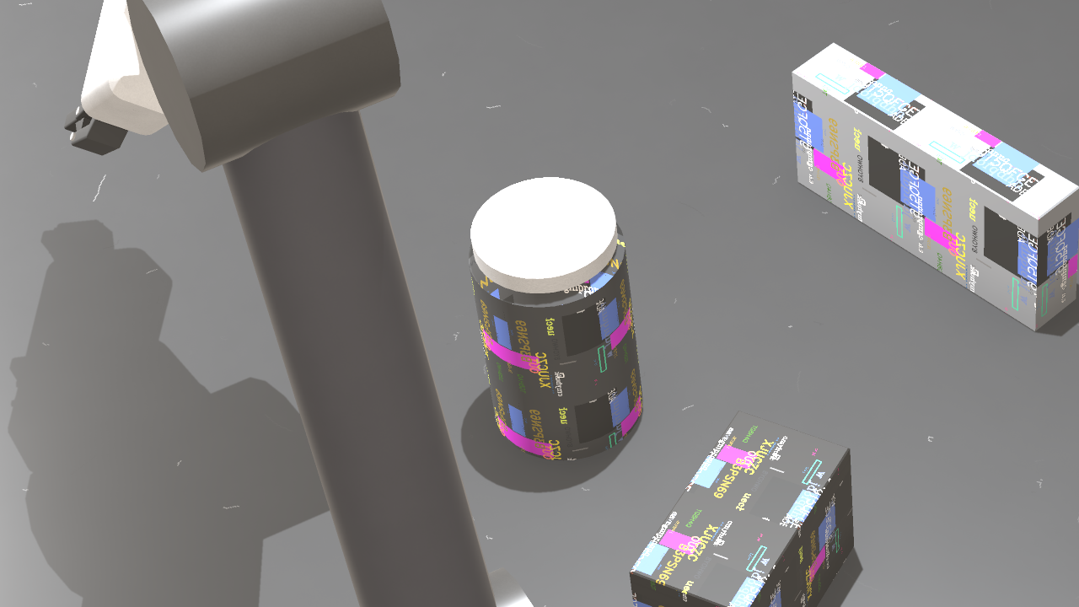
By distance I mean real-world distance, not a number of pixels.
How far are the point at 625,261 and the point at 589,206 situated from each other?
35 mm

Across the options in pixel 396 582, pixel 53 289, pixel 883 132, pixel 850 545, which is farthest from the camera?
pixel 53 289

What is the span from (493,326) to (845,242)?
0.270 metres

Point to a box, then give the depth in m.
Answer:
(937, 185), 1.630 m

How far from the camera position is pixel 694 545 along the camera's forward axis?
1.446 metres

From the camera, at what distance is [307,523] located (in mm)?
1591

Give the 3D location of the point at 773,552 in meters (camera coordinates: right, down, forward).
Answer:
(0.118, 0.126, 1.437)

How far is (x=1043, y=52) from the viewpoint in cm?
180.6

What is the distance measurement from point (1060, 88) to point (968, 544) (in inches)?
14.76

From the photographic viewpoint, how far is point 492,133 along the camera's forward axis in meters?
1.807

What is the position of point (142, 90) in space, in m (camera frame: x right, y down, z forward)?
(-0.206, -0.110, 1.472)

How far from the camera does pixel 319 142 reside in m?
1.161

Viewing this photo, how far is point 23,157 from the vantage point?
1.838m

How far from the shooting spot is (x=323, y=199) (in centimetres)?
117.4

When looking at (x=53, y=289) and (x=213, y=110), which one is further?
(x=53, y=289)

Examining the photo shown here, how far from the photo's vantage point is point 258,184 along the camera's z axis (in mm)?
1171

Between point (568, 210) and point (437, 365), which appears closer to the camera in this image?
point (568, 210)

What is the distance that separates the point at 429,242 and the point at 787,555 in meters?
0.392
